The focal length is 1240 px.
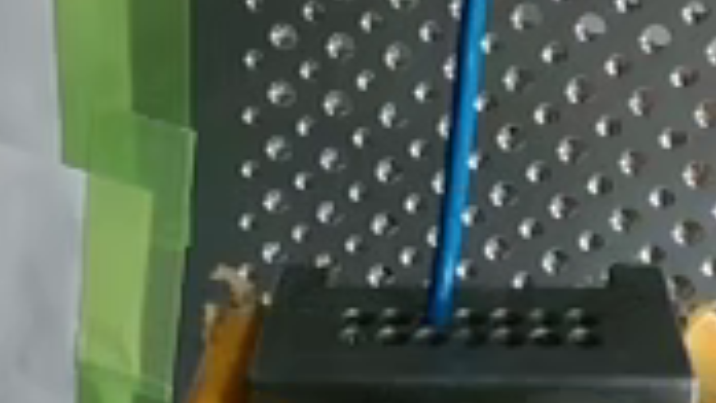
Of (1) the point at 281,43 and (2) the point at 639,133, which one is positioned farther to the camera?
(1) the point at 281,43

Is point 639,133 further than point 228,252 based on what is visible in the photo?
No

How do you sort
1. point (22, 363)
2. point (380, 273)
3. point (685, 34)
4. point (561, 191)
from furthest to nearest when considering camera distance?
point (22, 363) > point (380, 273) > point (561, 191) > point (685, 34)

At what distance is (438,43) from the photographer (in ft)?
1.282

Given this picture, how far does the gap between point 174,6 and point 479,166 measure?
11.5 cm

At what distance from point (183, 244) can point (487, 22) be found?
14.5 cm

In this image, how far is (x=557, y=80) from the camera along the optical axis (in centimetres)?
38.2

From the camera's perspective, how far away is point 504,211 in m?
0.405

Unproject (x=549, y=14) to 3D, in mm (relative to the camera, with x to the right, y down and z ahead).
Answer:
(58, -57, 375)

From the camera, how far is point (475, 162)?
402 mm

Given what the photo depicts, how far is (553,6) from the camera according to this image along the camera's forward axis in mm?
373

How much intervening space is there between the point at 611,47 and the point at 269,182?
0.425 ft

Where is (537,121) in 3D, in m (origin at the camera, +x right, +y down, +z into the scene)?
(0.057, -0.025, 0.389)

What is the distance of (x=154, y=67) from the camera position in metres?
0.430

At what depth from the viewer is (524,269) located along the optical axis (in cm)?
41.2

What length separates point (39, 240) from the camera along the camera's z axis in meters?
0.479

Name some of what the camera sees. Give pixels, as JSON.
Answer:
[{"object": "cable", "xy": [479, 30]}, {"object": "connector", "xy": [471, 372]}]

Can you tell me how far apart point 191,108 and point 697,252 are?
0.582 feet
